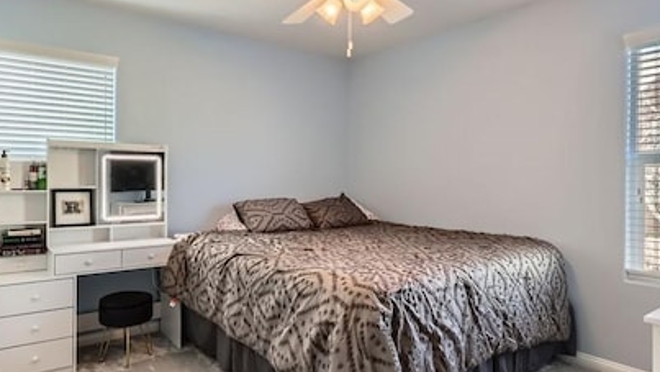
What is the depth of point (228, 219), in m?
3.72
